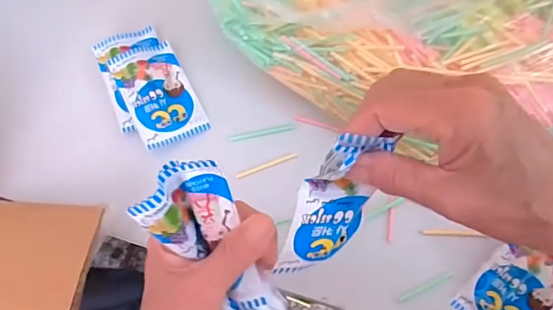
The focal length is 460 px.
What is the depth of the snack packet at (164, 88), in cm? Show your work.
Opposite edges: (134, 48), (180, 140)
Actual size ≈ 10.2 cm
Size in pixels = sqrt((180 - 134)^2 + (140 - 48)^2) = 103 px
Depth = focal length * actual size / size in pixels = 460 * 10.2 / 103 = 45.6 cm
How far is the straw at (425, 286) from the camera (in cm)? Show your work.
Opposite edges: (398, 300), (452, 273)
Actual size ≈ 5.3 cm
Size in pixels = sqrt((452 - 398)^2 + (300 - 273)^2) = 60 px
Depth = focal length * actual size / size in pixels = 460 * 5.3 / 60 = 40.6 cm
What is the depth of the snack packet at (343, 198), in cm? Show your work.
Opposite edges: (356, 134), (294, 271)
Actual size ≈ 8.4 cm
Size in pixels = sqrt((356 - 294)^2 + (271 - 134)^2) = 150 px
Depth = focal length * actual size / size in pixels = 460 * 8.4 / 150 = 25.8 cm
